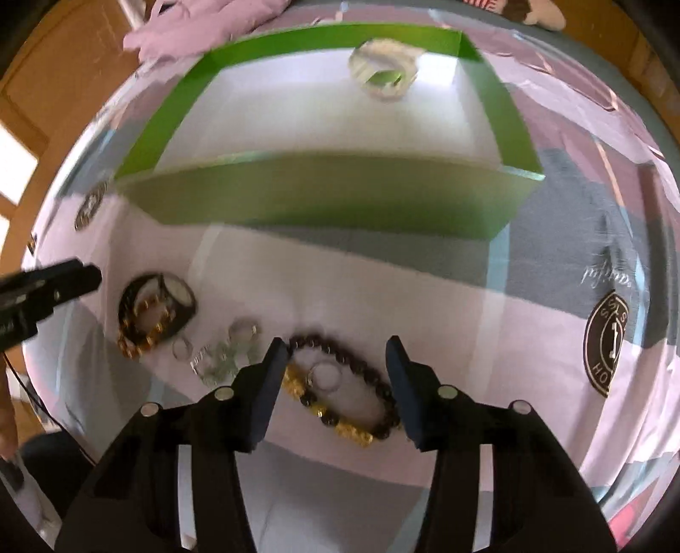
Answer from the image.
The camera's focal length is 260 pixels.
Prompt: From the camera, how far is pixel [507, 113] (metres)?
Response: 0.112m or so.

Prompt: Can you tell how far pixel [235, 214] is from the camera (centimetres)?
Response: That's 16.7cm.

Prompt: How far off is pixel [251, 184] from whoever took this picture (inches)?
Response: 5.1in.

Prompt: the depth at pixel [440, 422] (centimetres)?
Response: Around 6.6cm.

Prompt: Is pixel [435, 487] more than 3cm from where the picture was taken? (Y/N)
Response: Y

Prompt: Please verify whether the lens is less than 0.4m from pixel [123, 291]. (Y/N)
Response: Y

